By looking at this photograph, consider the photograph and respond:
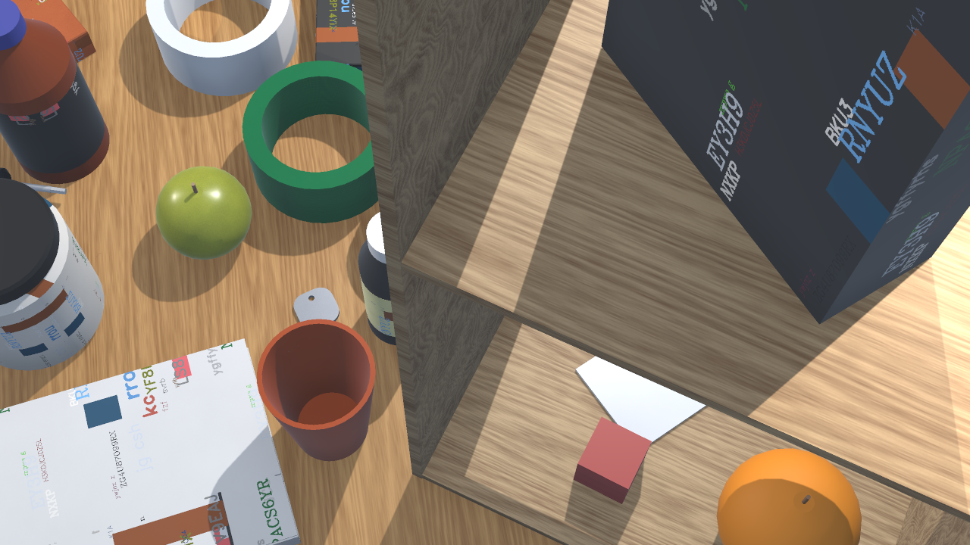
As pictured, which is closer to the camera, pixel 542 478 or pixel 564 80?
pixel 564 80

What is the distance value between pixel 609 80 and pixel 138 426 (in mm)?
402

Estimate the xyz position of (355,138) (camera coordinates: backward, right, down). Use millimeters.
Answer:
(-913, -92, -96)

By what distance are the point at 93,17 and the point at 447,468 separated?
0.440 metres

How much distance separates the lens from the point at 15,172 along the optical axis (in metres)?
0.896

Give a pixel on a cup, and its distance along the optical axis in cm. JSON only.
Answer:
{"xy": [319, 386], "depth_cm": 81.6}

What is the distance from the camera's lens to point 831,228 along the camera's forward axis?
46.9cm

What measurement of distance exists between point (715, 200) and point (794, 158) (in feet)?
0.244

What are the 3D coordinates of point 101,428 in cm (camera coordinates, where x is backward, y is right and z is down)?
(-79.9, -23.9, 9.7)

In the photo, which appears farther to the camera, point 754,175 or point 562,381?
point 562,381

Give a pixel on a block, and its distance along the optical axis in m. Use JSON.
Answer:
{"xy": [611, 460], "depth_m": 0.771}

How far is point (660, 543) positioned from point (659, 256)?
31.0 cm

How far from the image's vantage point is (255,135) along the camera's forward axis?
85.6 cm

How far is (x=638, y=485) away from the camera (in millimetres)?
799

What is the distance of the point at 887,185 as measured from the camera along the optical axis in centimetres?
42.3

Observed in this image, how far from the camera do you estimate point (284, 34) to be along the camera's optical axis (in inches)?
35.83

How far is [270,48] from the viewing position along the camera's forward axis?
0.901 meters

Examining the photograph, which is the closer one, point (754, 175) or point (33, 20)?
point (754, 175)

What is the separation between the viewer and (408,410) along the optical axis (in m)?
0.695
